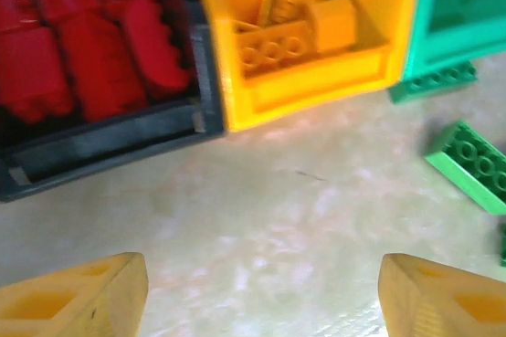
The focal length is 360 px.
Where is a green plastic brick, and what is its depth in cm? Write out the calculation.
Pixel: (492, 180)
Endpoints: (463, 190), (496, 150)
Apparent span = sqrt((496 - 463)**2 + (190 - 150)**2) = 52 px
True span ~ 3.7 cm
Depth = focal length * true span / apparent span = 360 * 3.7 / 52 = 25.6 cm
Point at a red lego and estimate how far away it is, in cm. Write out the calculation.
Pixel: (27, 77)
Endpoints: (15, 32), (39, 120)
Apparent span = sqrt((39 - 15)**2 + (120 - 32)**2) = 91 px
True span ~ 4.9 cm
Depth = focal length * true span / apparent span = 360 * 4.9 / 91 = 19.4 cm
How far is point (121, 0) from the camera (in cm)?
21.1
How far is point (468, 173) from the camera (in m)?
0.24
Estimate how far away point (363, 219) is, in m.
0.24
